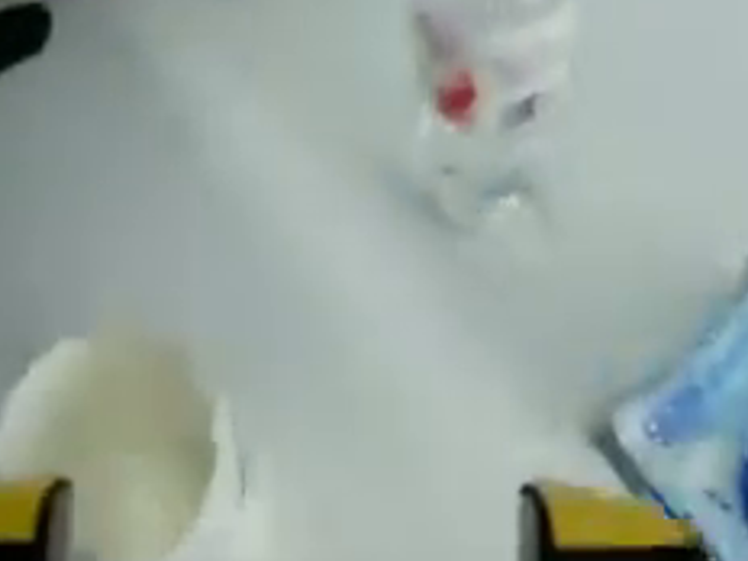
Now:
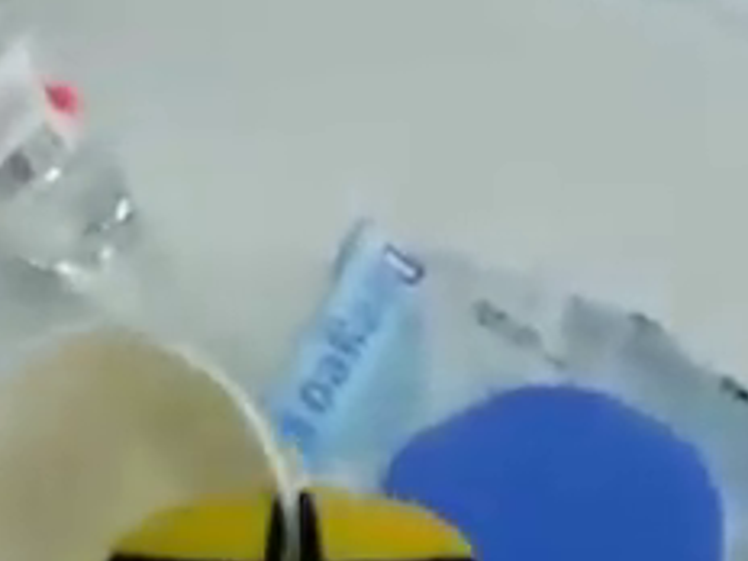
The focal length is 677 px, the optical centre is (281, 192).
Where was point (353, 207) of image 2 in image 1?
[729, 232]
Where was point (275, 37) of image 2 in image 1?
[658, 66]
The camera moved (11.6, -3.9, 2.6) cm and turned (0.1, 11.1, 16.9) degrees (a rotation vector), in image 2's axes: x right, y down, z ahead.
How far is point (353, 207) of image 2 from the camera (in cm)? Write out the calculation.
In image 1: (729, 232)
Lens distortion: too large to triangulate
Depth: about 26.0 cm
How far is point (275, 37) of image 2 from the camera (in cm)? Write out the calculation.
In image 1: (658, 66)
Lens distortion: too large to triangulate
Depth: about 33.4 cm
